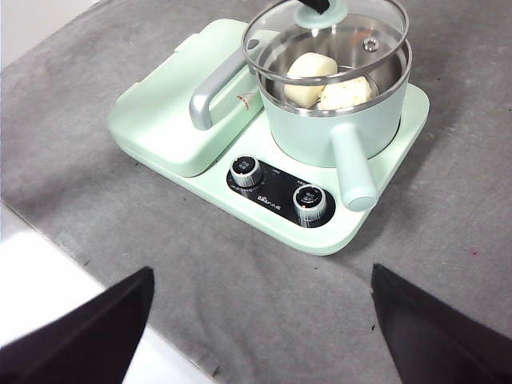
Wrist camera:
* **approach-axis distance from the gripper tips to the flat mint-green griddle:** 0.356 m
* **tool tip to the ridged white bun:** 0.278 m
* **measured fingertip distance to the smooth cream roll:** 0.306 m
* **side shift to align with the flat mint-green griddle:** 0.113 m to the left
